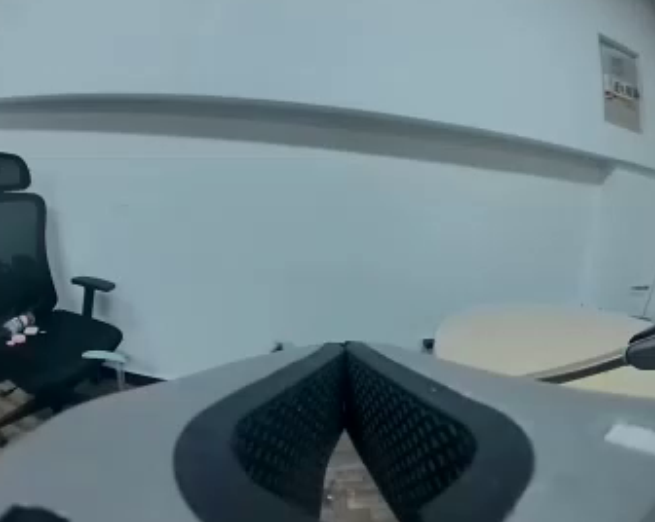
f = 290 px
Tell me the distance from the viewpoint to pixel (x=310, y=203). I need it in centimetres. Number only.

129.4

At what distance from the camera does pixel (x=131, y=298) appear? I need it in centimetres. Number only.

139.4

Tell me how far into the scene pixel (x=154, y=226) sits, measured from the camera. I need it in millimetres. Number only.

1298

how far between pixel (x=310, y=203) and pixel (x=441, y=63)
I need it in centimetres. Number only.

85.3

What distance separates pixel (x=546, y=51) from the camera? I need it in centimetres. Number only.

99.7

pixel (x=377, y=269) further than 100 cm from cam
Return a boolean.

true

